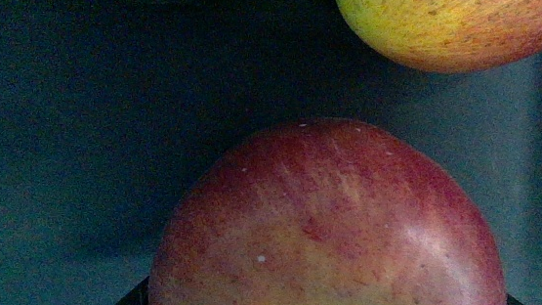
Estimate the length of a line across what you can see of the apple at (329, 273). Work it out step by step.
Actual size ≈ 6.5 cm
Edges: (151, 273), (502, 273)
Size in the image = 502 - 151 = 351 px
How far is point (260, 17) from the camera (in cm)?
11.9
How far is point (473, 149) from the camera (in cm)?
13.1
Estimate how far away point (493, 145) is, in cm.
13.1
